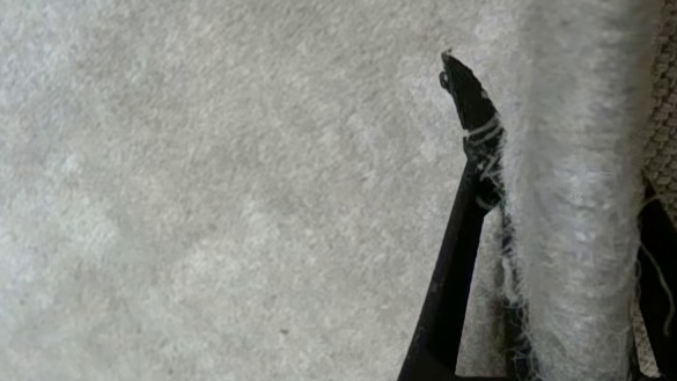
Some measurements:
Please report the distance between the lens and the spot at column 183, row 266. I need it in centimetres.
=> 40.1 cm
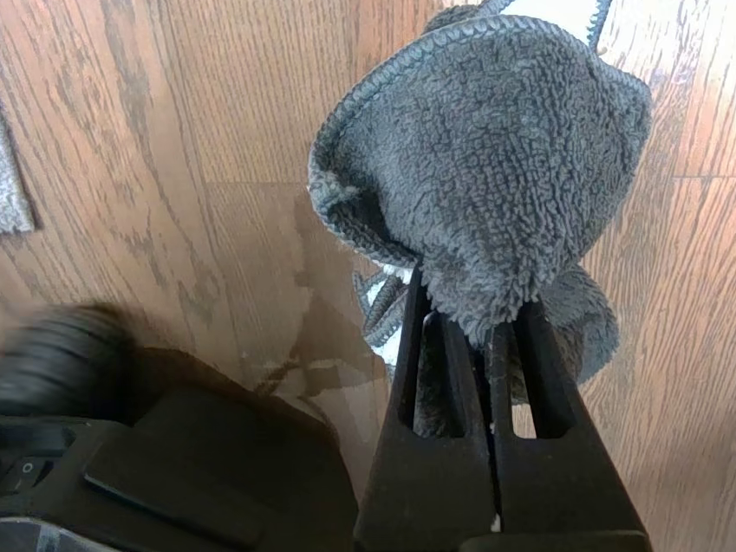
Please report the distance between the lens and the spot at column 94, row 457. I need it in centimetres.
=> 35.0 cm
